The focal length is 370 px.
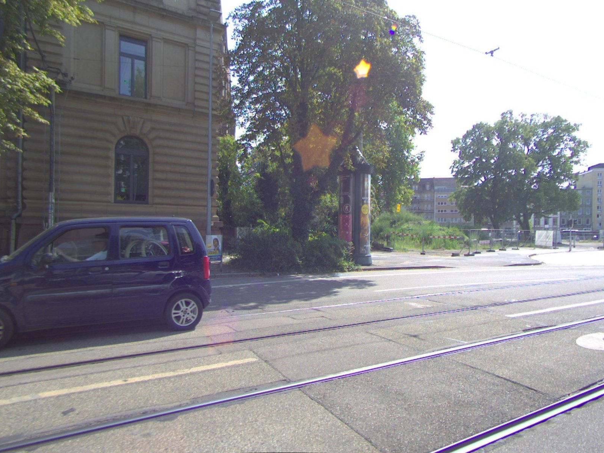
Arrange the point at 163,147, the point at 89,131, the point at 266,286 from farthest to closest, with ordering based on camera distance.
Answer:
the point at 163,147
the point at 89,131
the point at 266,286

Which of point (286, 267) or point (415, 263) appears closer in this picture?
point (286, 267)

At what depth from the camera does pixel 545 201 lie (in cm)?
6474

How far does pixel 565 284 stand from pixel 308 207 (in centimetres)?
864

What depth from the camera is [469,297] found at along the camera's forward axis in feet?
26.8

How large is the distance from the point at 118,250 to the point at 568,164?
73647 mm

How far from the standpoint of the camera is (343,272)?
1280 centimetres

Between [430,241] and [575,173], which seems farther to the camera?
[575,173]

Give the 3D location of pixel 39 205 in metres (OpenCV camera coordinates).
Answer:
(-10.79, -0.83, 14.80)

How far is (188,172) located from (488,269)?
1385cm

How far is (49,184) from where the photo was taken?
1456cm

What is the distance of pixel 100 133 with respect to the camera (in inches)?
632

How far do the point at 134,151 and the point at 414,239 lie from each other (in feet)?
119

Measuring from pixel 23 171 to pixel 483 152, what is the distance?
2649 inches

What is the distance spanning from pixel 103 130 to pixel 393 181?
100.0 ft

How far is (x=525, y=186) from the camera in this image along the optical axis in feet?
206

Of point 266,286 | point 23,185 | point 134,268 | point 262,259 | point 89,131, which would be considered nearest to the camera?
point 134,268

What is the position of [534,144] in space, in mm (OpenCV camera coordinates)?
(37800, -12847, 62578)

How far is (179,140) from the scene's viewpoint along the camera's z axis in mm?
17823

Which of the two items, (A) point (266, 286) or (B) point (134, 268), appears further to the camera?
(A) point (266, 286)

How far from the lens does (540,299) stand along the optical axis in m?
7.90

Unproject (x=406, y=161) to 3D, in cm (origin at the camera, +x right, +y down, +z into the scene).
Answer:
(1005, -608, 3652)

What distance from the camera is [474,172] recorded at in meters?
62.0
